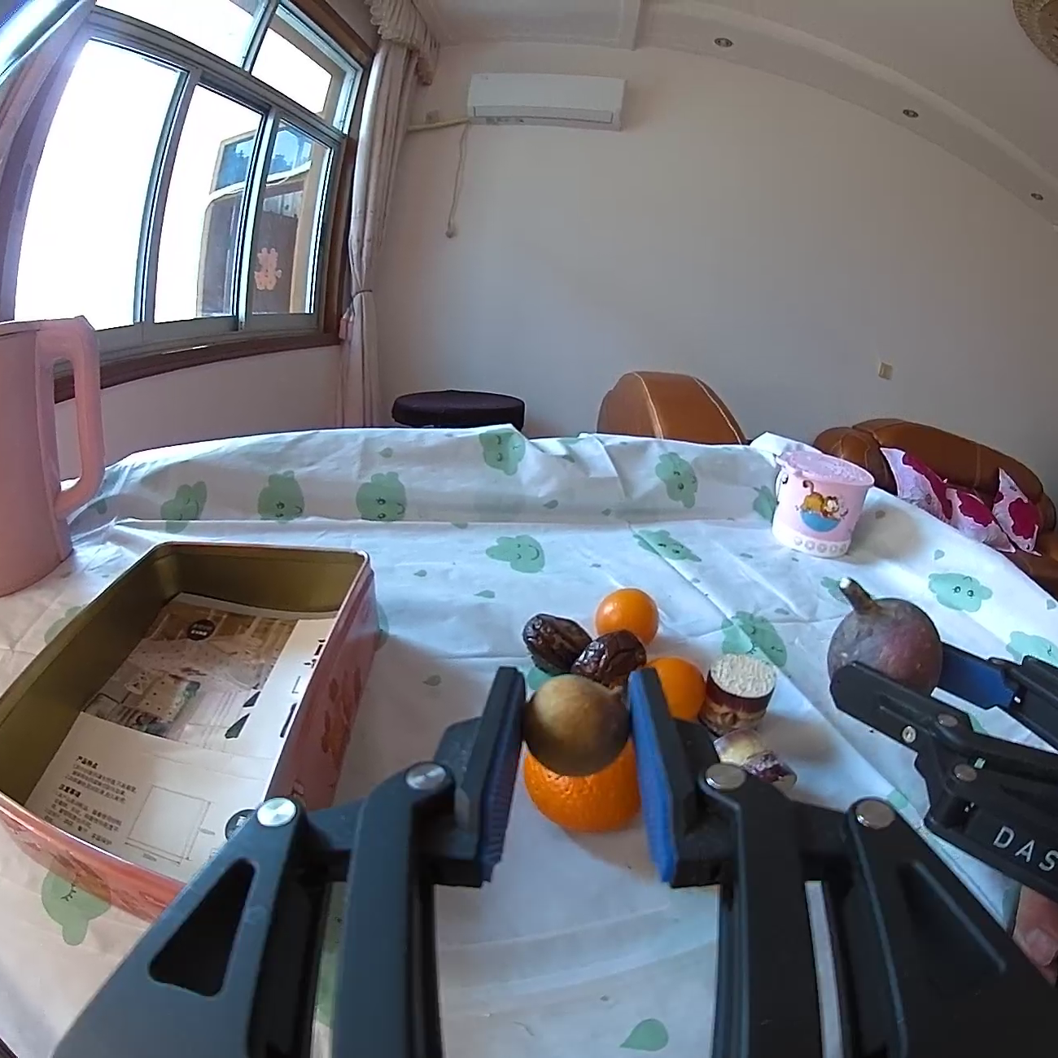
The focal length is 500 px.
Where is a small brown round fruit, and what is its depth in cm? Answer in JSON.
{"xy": [574, 721], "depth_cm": 10.4}
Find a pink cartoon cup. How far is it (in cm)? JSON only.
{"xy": [823, 490], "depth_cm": 42.1}
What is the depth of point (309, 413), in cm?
189.3
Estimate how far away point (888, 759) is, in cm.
20.1
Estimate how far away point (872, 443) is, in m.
2.23
